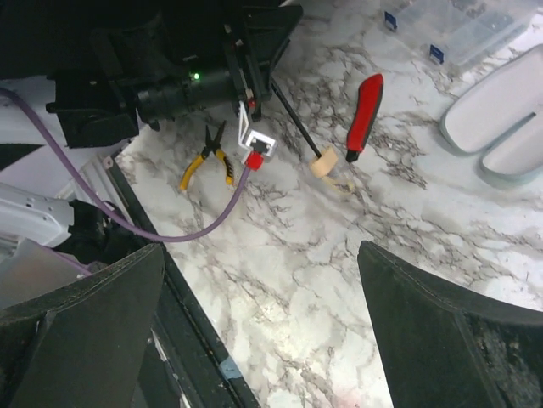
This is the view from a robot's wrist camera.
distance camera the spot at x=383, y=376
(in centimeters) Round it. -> ~41 centimeters
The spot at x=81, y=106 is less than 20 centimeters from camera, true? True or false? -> false
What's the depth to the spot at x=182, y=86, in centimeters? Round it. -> ~36 centimeters
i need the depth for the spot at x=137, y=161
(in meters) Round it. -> ~0.74 meters
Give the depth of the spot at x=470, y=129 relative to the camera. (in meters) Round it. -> ~0.45 meters
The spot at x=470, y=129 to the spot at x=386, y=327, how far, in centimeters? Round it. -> ~44 centimeters
